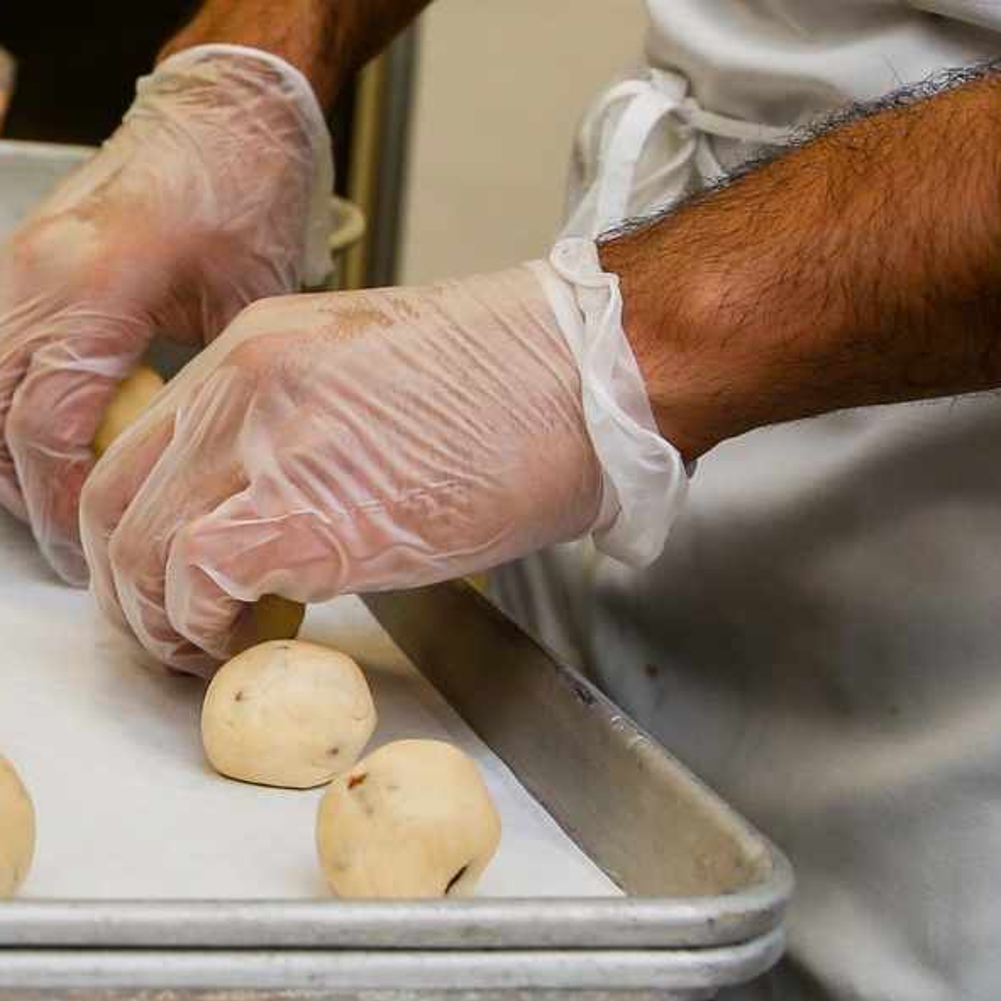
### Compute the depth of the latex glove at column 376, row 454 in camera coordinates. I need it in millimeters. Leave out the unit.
558

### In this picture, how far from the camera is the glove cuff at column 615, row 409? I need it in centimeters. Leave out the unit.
54.1

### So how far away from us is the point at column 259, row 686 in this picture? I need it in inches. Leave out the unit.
22.9

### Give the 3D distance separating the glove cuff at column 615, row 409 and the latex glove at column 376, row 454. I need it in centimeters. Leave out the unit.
5.8

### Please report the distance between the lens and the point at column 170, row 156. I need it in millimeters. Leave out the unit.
685

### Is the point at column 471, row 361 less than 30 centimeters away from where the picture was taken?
No.

